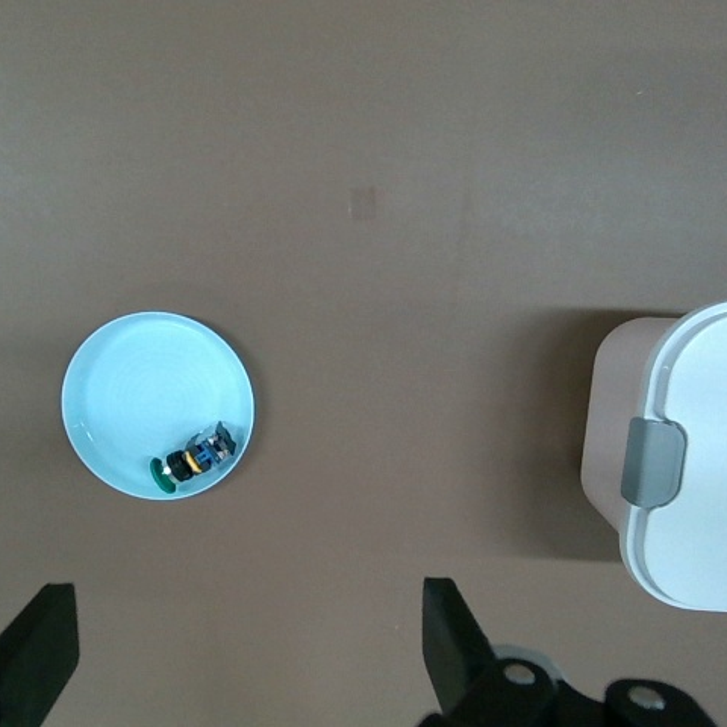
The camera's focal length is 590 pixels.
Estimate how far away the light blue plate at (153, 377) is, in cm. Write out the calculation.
Real size ≈ 18.3 cm
Edge pixels: (62, 405), (253, 405)
Size in the image = 253 - 62 = 191 px
Distance = focal length · real size / size in the image = 590 · 18.3 / 191 = 56.5 cm
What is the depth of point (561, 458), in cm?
57.7
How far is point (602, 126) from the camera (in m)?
0.524
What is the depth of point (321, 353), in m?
0.565
